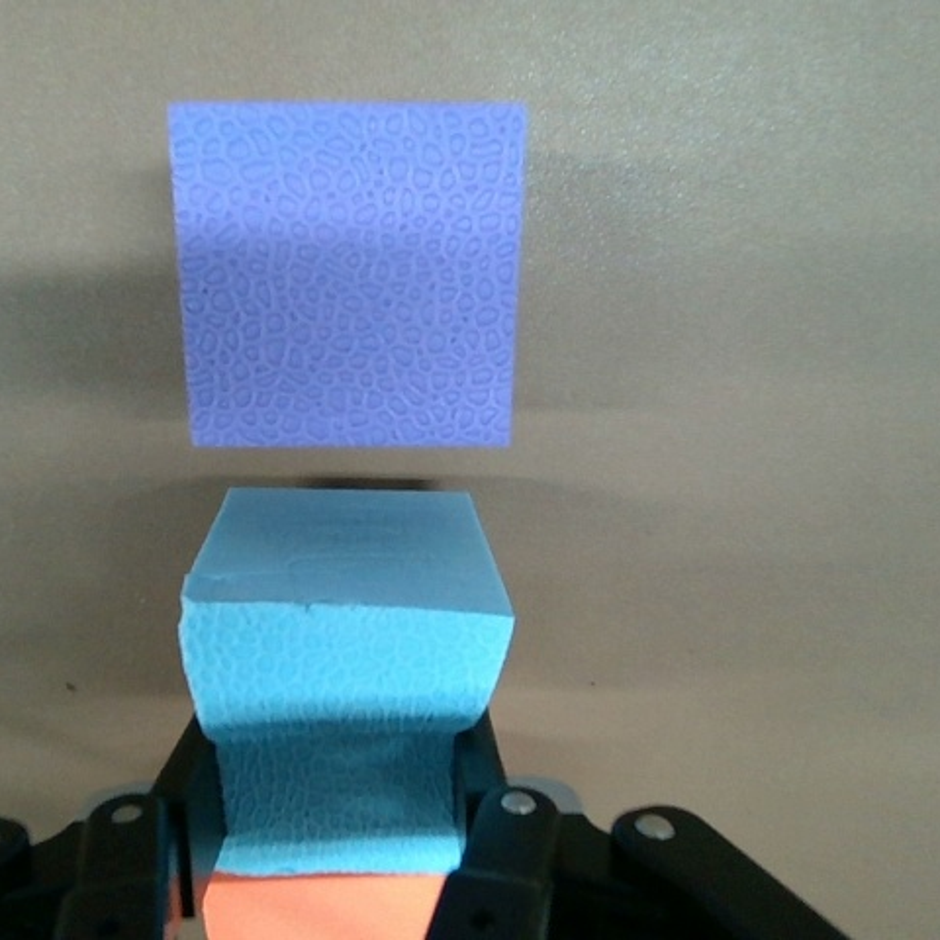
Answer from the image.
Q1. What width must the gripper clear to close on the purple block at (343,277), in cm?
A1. Around 5.9 cm.

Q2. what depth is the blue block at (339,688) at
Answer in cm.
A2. Around 14.4 cm.

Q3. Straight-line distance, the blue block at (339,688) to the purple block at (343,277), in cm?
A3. Around 7.6 cm.

